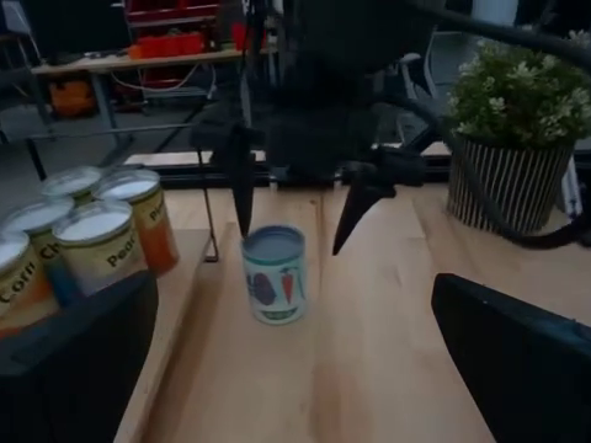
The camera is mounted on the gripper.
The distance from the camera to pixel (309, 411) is 33.2 centimetres.
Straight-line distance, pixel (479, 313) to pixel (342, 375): 29.7 centimetres.
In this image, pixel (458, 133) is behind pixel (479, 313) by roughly 43.5 centimetres.
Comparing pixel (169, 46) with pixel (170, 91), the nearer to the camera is pixel (169, 46).
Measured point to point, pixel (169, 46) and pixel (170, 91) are 68.5 centimetres apart.
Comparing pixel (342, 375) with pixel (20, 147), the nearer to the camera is pixel (342, 375).
